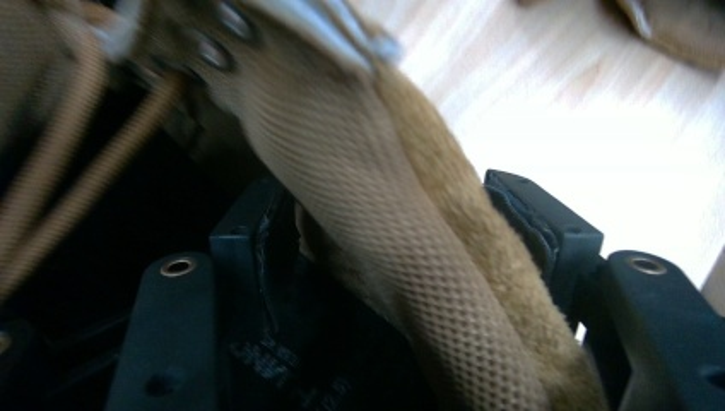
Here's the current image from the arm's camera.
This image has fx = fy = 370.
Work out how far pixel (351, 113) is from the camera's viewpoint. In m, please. 0.074 meters
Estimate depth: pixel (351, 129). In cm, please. 7.4 centimeters
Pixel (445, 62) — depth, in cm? 21.1 centimeters
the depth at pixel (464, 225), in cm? 7.3 centimeters
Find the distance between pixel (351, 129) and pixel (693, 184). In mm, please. 247 millimeters
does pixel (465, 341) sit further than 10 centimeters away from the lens no
